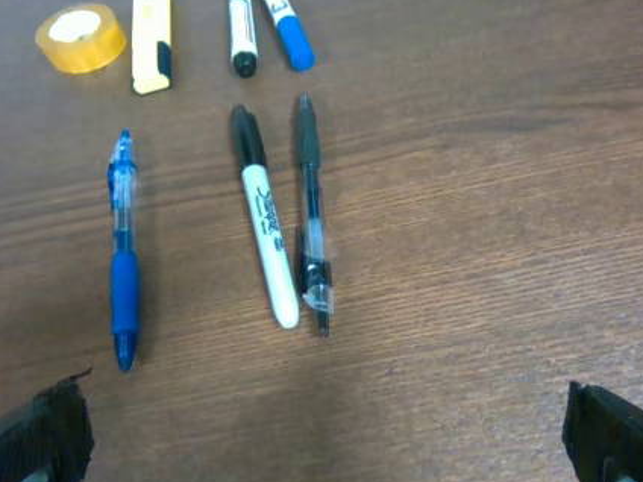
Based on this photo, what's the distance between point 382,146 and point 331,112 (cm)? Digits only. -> 4
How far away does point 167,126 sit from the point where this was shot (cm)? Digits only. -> 29
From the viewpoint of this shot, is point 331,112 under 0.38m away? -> Yes
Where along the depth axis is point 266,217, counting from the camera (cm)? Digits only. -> 23
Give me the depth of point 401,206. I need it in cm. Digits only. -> 23
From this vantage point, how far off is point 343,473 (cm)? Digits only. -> 18
